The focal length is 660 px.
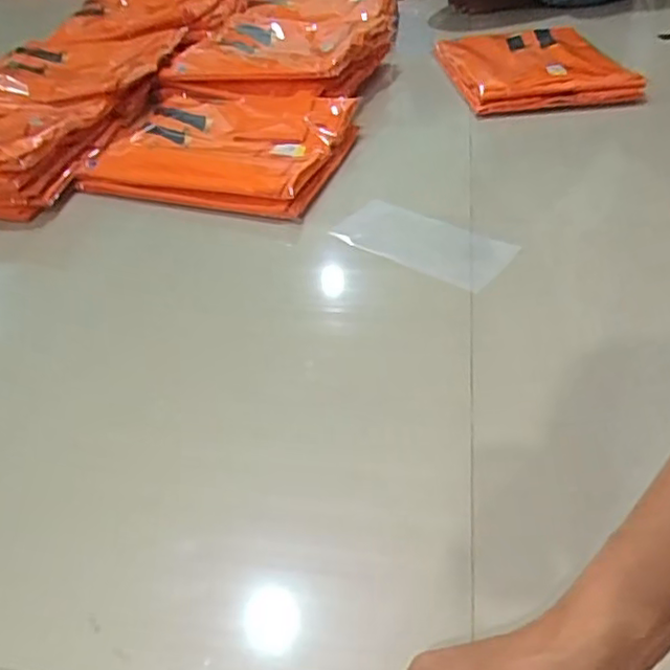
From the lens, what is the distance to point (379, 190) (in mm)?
950

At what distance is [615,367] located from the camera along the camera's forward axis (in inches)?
24.70

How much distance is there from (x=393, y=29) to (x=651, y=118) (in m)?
0.46

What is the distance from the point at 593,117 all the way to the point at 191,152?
0.65 meters

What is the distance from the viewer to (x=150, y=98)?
110.9 centimetres

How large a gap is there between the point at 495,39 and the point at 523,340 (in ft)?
2.83

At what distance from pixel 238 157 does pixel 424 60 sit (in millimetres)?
531

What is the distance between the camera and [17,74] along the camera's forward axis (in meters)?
1.07

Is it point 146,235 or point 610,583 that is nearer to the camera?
point 610,583

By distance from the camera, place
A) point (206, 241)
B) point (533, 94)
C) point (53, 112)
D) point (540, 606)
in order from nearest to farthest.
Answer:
point (540, 606) → point (206, 241) → point (53, 112) → point (533, 94)

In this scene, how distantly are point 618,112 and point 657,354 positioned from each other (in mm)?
603

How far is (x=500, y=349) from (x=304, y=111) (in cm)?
50.9

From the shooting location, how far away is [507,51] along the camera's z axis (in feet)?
4.02

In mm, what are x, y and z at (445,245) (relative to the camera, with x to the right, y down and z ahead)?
(131, -106, 789)

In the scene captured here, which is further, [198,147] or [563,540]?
[198,147]

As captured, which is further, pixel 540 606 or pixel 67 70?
pixel 67 70

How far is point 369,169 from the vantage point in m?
0.97

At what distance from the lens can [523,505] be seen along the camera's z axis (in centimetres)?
50.7

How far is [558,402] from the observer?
0.60 metres

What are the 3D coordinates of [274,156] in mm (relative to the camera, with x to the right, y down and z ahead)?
(-81, -241, 897)

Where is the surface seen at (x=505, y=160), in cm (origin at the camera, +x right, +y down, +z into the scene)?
(26.7, -27.3, 104.0)

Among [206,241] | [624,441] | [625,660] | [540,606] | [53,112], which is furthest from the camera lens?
[53,112]

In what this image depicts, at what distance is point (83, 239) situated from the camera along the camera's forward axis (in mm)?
874
